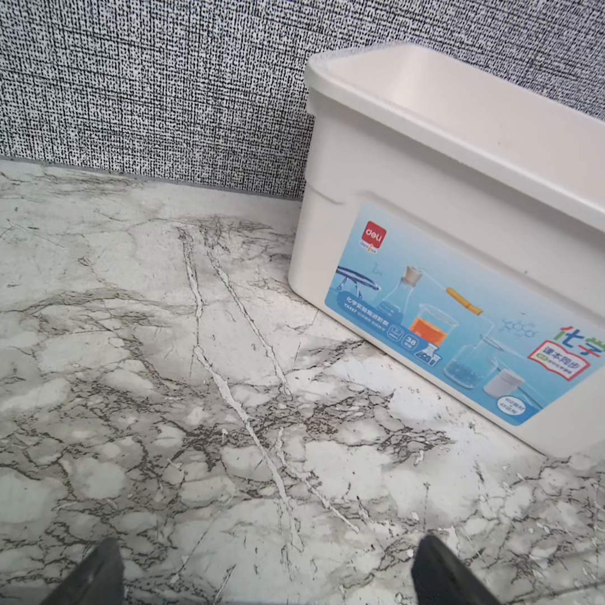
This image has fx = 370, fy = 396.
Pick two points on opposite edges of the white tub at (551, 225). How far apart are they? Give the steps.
True size ≈ 26.6 cm
Opposite edges: (468, 403), (587, 116)
Size in the image = √((587 − 468)² + (403 − 116)²) = 311 px
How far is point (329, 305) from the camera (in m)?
0.339
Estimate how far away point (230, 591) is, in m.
0.202
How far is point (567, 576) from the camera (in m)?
0.248
